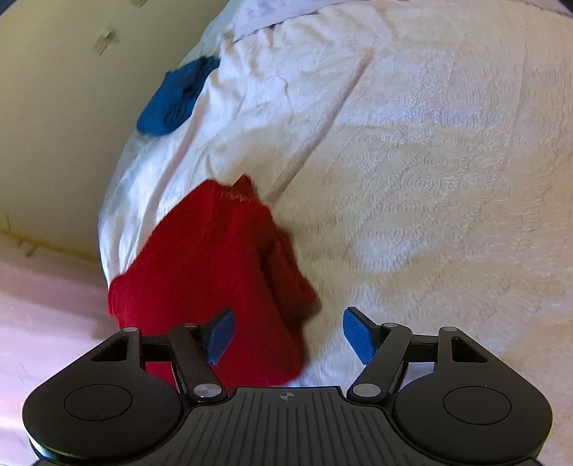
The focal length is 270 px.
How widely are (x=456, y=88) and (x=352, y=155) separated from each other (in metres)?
0.124

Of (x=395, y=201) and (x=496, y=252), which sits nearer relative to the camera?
(x=496, y=252)

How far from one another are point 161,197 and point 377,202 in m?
0.366

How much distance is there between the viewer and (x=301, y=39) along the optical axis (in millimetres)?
353

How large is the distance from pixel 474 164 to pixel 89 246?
1840 millimetres

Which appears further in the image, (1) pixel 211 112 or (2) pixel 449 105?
(1) pixel 211 112

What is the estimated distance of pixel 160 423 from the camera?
0.135 feet

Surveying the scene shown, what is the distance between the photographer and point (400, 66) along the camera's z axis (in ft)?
0.745

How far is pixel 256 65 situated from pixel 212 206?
31.2 cm

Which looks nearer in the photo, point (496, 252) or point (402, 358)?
point (402, 358)

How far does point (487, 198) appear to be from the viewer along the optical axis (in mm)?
151

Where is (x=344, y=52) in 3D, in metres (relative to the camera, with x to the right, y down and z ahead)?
(0.073, -0.235, 0.286)

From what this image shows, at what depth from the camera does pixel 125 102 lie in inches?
49.70

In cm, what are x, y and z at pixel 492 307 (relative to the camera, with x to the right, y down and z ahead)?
(13.1, 4.5, 12.9)

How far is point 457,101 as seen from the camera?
180mm

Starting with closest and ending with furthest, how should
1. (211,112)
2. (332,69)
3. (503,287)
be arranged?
1. (503,287)
2. (332,69)
3. (211,112)

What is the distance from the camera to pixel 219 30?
0.600m

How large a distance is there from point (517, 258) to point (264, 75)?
416mm

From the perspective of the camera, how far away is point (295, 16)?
1.272 ft

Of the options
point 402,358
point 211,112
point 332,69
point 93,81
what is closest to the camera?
point 402,358

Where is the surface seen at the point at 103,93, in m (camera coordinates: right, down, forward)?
(-1.059, -0.825, 1.140)

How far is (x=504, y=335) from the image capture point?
0.385ft

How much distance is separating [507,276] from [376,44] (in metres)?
0.290
